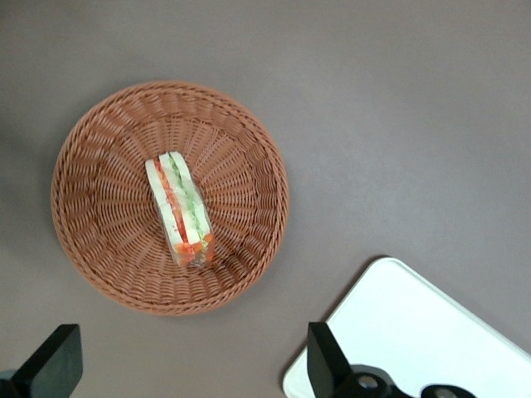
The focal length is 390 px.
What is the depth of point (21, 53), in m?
0.498
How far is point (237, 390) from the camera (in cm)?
58.3
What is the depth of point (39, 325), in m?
0.547
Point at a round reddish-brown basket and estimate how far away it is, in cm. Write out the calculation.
Position in the image: (108, 228)
Edges: (51, 198), (288, 198)
Size in the image = 288 - 51 = 237 px
Physical size ≈ 29.1 cm
Depth = focal length · physical size / size in the image = 390 · 29.1 / 237 = 47.9 cm
